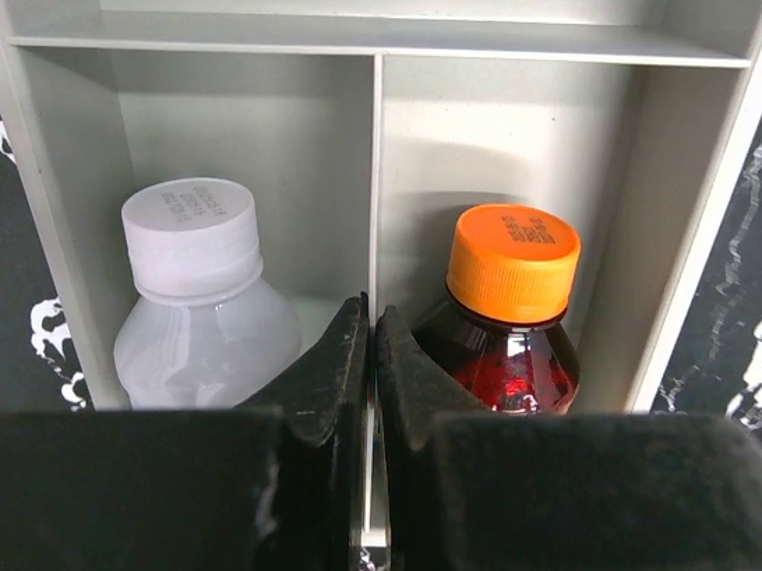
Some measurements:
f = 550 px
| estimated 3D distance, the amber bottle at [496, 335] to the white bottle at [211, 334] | 2.7 in |
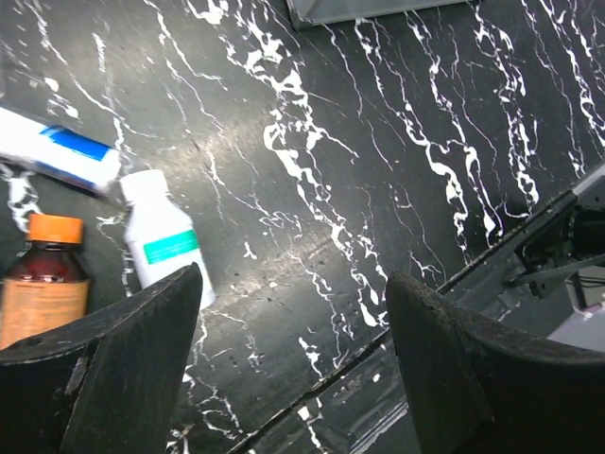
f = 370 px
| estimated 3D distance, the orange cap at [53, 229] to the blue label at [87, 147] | 2.2 in |
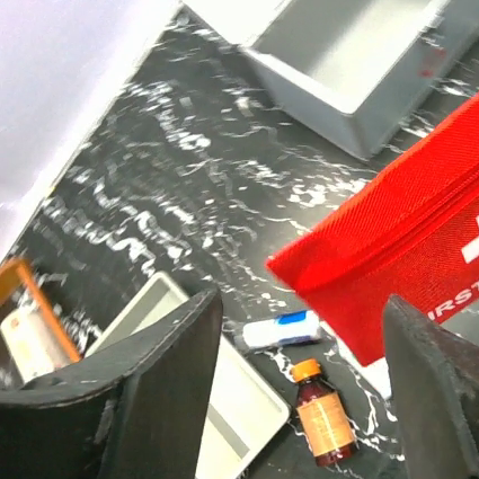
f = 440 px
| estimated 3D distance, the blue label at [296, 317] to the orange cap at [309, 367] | 2.2 in |
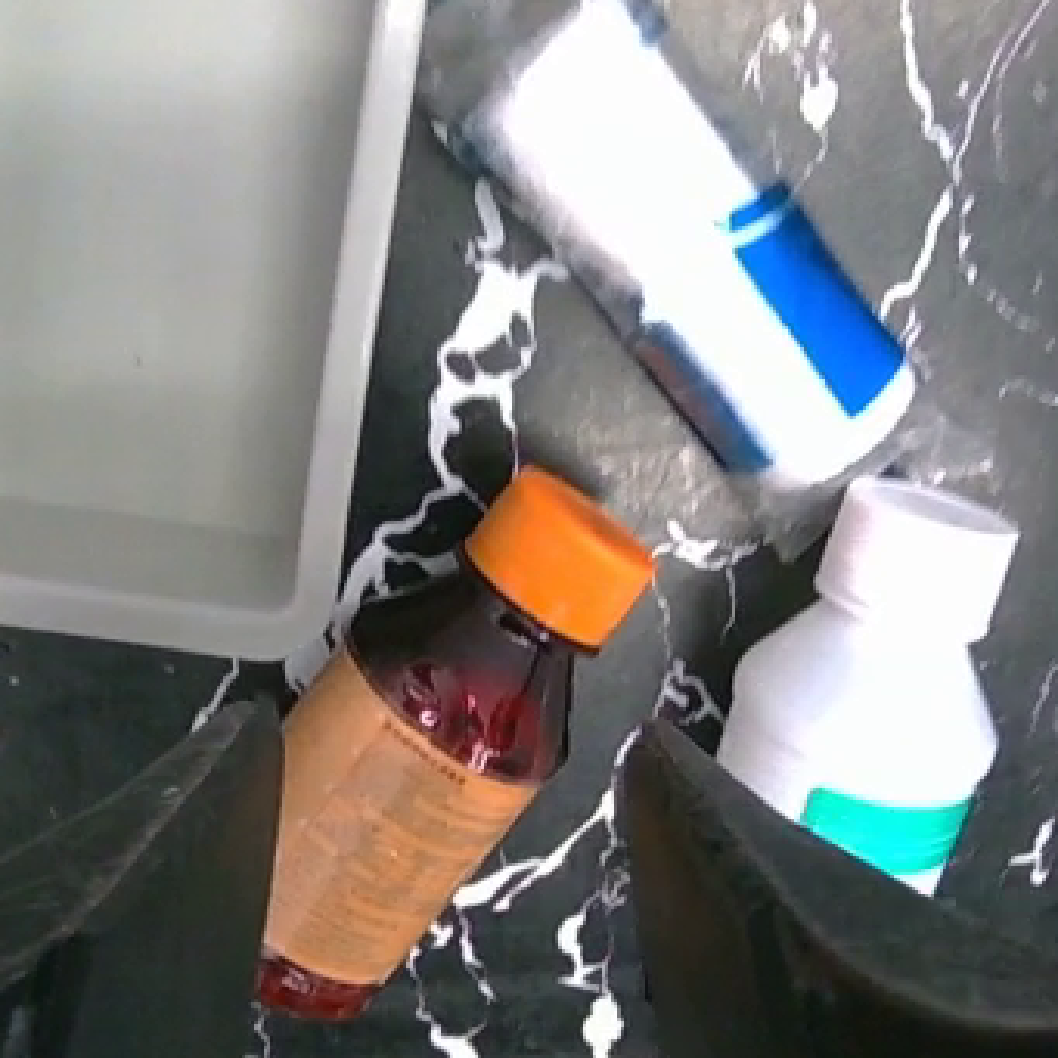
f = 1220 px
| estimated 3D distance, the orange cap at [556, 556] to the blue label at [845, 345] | 2.2 in |
